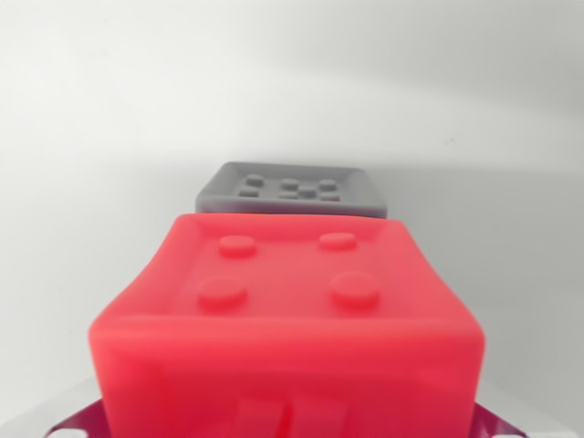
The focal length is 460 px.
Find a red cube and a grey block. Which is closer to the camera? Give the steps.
Red cube: at (266, 326), depth ≈ 6.7 cm
Grey block: at (244, 187), depth ≈ 13.5 cm
Comparison: 6.7 < 13.5
Closer to the camera: red cube
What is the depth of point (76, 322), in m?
0.194
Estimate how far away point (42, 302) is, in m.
0.192
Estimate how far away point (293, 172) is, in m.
0.169
